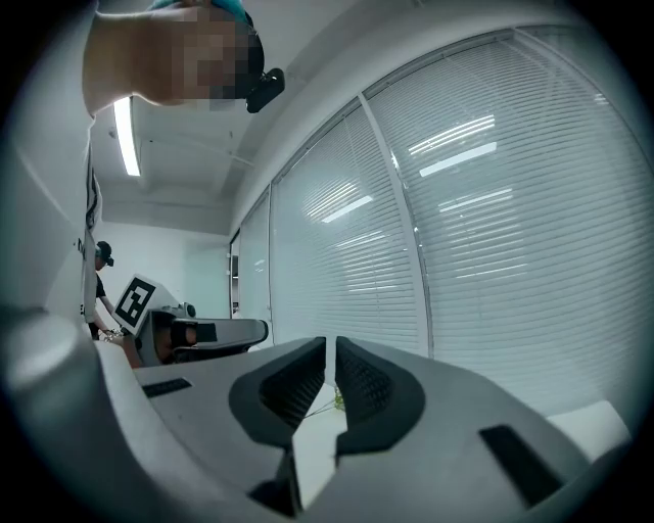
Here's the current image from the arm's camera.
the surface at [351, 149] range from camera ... 0.72 meters
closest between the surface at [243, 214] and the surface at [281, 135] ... the surface at [281, 135]
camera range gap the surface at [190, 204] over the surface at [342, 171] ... 1.62 meters
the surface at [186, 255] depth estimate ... 2.20 meters
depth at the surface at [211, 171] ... 2.14 meters
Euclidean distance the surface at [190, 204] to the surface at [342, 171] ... 3.29 meters
